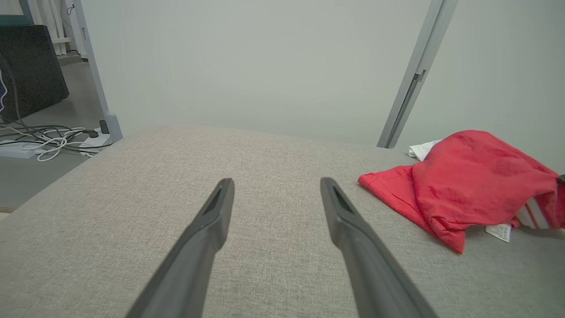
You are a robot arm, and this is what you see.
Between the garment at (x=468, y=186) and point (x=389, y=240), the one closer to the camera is point (x=389, y=240).
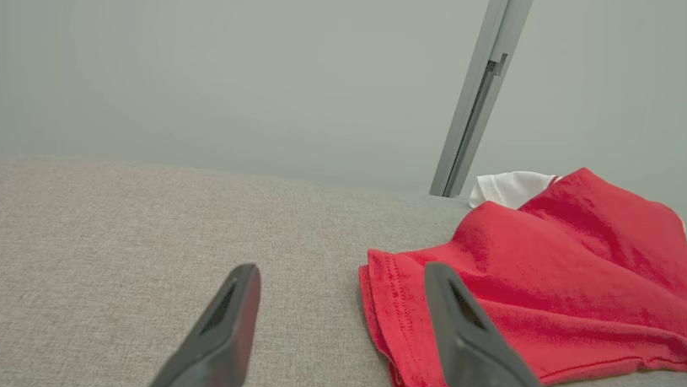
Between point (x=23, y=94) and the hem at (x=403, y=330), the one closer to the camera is the hem at (x=403, y=330).
